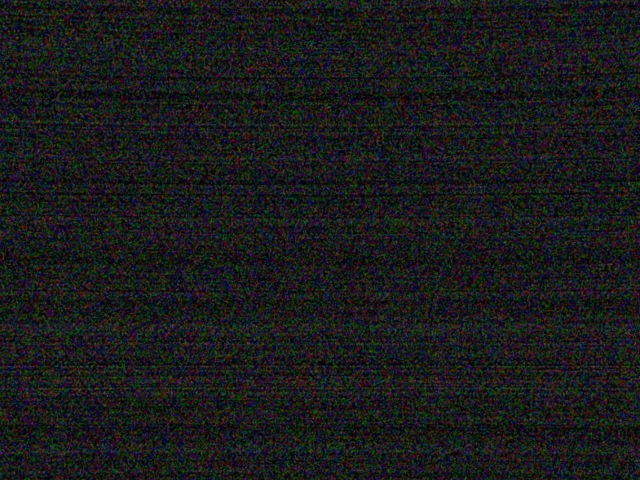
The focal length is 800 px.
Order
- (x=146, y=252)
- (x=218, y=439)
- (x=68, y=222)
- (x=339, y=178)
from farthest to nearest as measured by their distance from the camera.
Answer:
1. (x=68, y=222)
2. (x=146, y=252)
3. (x=339, y=178)
4. (x=218, y=439)

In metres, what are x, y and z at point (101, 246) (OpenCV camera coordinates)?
(-6.54, 0.20, 24.02)

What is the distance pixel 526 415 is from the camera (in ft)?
41.0

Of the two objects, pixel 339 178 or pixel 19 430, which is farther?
pixel 339 178

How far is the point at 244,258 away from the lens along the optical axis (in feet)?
68.3

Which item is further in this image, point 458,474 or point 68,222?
point 68,222

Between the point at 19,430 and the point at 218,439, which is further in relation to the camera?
the point at 19,430

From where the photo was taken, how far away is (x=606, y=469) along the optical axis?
31.9ft

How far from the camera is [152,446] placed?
12.0 metres

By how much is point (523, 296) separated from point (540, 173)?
4001 mm

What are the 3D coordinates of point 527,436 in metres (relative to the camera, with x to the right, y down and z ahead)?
(3.21, 2.92, 12.17)

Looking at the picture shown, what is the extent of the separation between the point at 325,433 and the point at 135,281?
32.7ft

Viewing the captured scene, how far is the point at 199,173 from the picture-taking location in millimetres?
20970

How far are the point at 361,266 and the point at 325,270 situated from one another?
1069 millimetres

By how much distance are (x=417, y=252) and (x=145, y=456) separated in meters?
9.35

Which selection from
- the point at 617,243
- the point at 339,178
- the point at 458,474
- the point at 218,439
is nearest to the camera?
the point at 458,474

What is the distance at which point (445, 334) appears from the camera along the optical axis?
16.2 metres

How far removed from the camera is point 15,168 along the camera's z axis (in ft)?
96.1

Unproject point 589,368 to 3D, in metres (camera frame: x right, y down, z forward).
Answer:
(4.92, 2.27, 14.57)

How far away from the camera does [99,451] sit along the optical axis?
11.5 meters

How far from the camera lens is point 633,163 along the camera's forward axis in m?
17.6

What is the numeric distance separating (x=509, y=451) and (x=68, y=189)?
1960cm

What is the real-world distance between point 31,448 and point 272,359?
7.76 m
